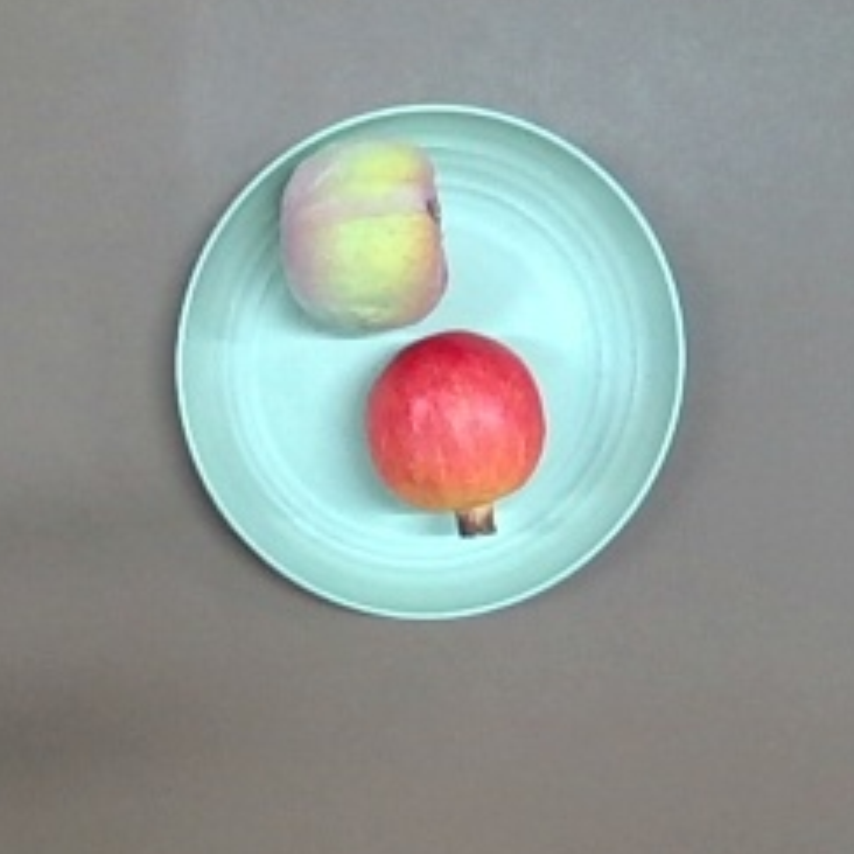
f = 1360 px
How broad is the fruit at (460, 425)? Use a full sentence.

Width-wise, the fruit at (460, 425) comes in at 74 millimetres.

Hey, how wide's the green plate at (561, 267)? Use a full sentence.

The true width of the green plate at (561, 267) is 224 millimetres.

